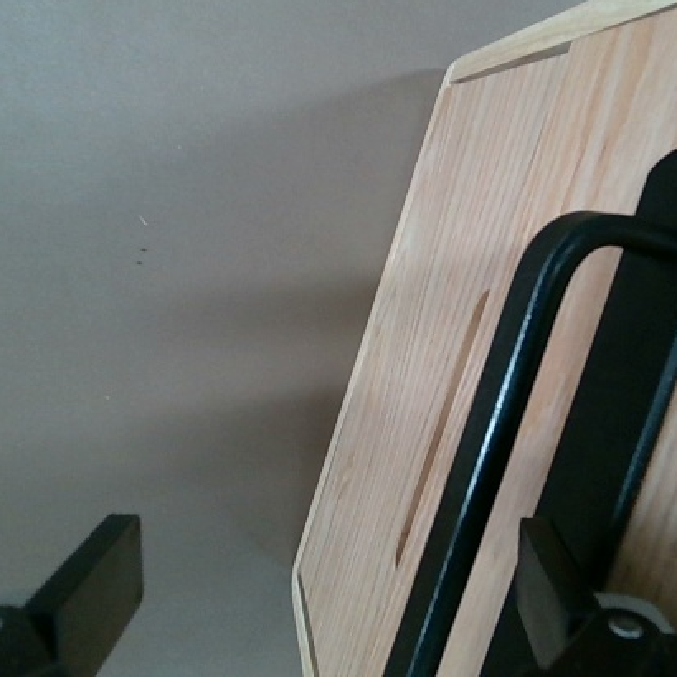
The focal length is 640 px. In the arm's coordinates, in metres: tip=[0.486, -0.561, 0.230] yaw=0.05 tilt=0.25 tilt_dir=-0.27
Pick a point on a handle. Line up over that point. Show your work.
Handle: pixel (501, 463)
Going straight down, the gripper lands at: (260, 290)
Offset right in the picture ≈ 0.030 m
Offset up in the picture ≈ 0.024 m (as if seen from straight overhead; perspective puts the point's pixel below the landing spot)
Picture right, in the arm's axes = (cos(yaw), sin(yaw)) = (cos(0.05), sin(0.05)) = (0.999, 0.050)
Picture up, in the arm's axes = (-sin(yaw), cos(yaw)) = (-0.050, 0.999)
Move = offset right × picture right + offset up × picture up = 0.030 × (0.999, 0.050) + 0.024 × (-0.050, 0.999) = (0.029, 0.025) m
New position = tip + move = (0.486, -0.561) + (0.029, 0.025) = (0.515, -0.536) m
Length of the move = √(0.029² + 0.025²) = 0.038 m
Lined up before moving (within 0.02 m)? 0.038 ≥ 0.02, so no
